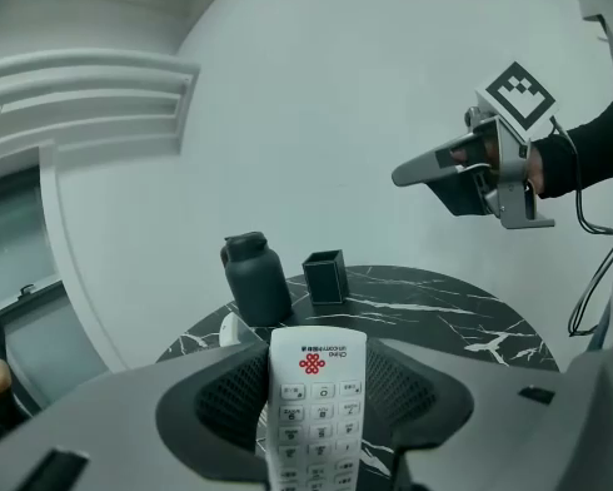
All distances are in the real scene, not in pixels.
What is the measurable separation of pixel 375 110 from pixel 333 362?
0.660 metres

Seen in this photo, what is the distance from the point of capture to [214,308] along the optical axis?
4.953ft

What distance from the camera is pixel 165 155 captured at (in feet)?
3.815

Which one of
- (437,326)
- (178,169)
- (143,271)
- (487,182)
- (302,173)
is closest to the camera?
(487,182)

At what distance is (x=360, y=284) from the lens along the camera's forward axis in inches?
20.91

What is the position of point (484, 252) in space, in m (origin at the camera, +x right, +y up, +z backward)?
(0.524, -0.019, -0.425)

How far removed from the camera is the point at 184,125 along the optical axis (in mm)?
1109

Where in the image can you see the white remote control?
[315, 418]

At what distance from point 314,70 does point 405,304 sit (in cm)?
81.5

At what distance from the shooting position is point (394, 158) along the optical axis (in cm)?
51.5

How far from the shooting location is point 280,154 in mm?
743

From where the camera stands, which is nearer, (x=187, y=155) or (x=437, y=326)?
(x=437, y=326)

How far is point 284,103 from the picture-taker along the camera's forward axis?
25.76 inches

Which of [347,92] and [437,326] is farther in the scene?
[347,92]

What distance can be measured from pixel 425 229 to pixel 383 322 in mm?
341

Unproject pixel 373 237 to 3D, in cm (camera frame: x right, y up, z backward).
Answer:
(23.2, 2.9, -63.2)

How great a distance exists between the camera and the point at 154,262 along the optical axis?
1149 millimetres

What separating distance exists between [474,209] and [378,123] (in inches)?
18.36
